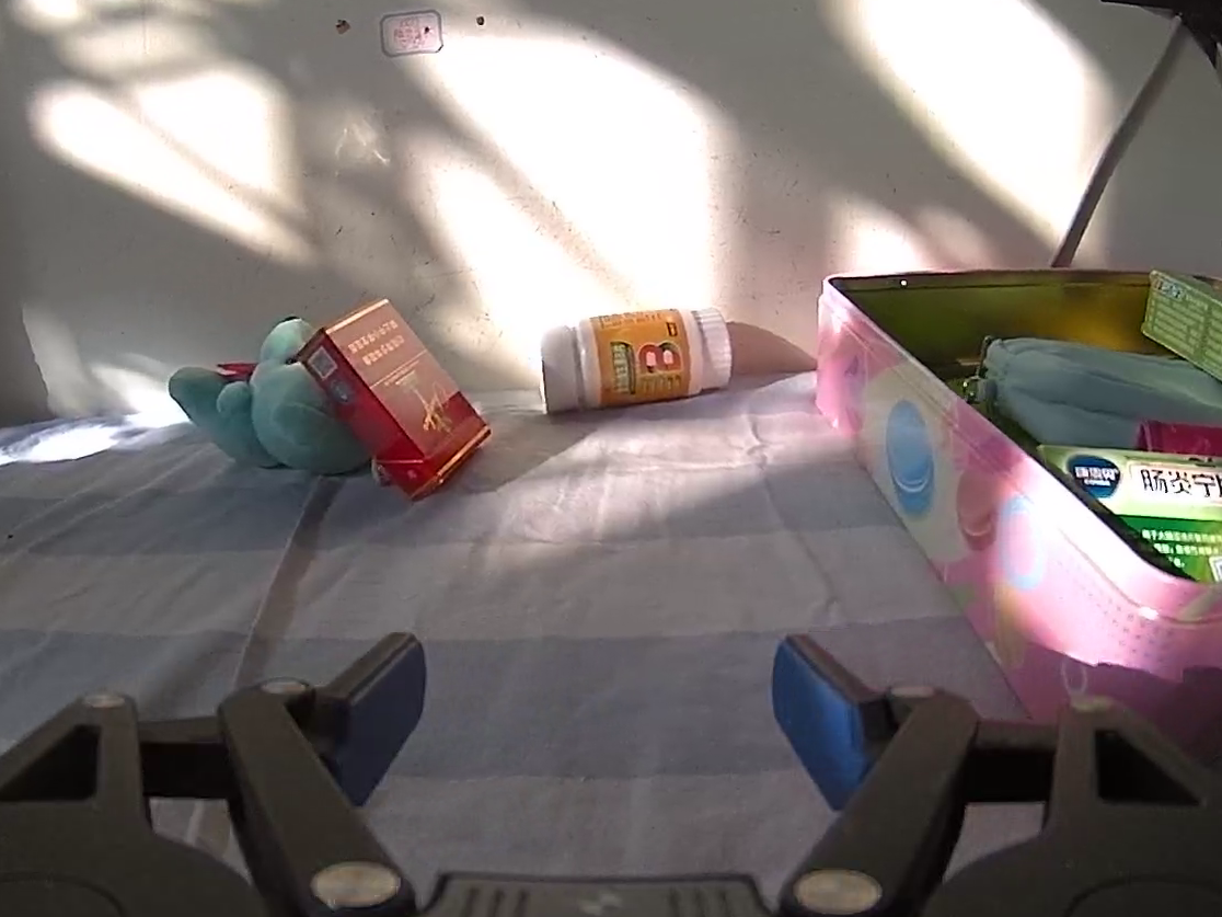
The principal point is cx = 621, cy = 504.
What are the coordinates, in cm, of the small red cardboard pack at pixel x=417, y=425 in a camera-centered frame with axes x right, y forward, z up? (-8.0, 36.8, 1.6)
